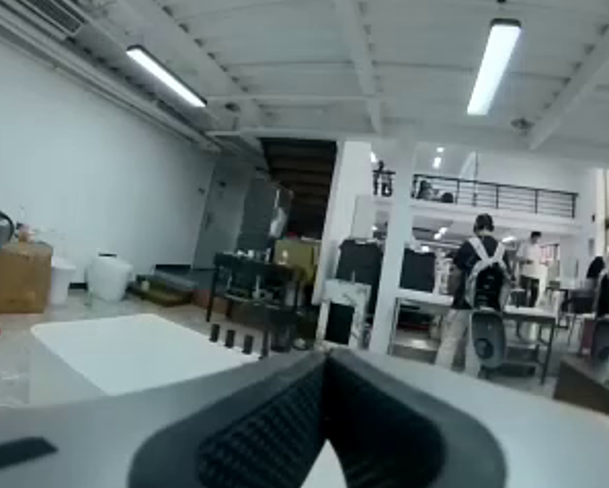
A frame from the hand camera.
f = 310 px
**Would pixel x=536, y=5 be more than 0.7 m from the camera in this shot?**
Yep.

**Please give distance of pixel x=540, y=136 from pixel x=400, y=54. A rough figure will do.**
Straight-line distance, pixel x=540, y=136 to pixel x=400, y=54: 1.8 m.

**Measure the straight-line distance from pixel x=486, y=85 to pixel x=597, y=140. A rough figure will do.**
A string stretched from pixel x=486, y=85 to pixel x=597, y=140 would measure 2.1 m.

**Which of pixel x=400, y=54 and pixel x=540, y=136 is at the front, depth-wise?**
From the camera's viewpoint, the closer of pixel x=400, y=54 and pixel x=540, y=136 is pixel x=400, y=54.

**Tell me the distance from the viewpoint to pixel x=370, y=337. A rough figure will do.**
The z-distance from the camera to pixel x=370, y=337 is 3.5 m.

**Where along the depth axis is pixel x=597, y=140, counting from the camera? A rough figure will do.**
Pixel x=597, y=140 is at a depth of 2.5 m.

**Measured from the camera, is pixel x=486, y=85 farther than pixel x=281, y=171?**
Nope.

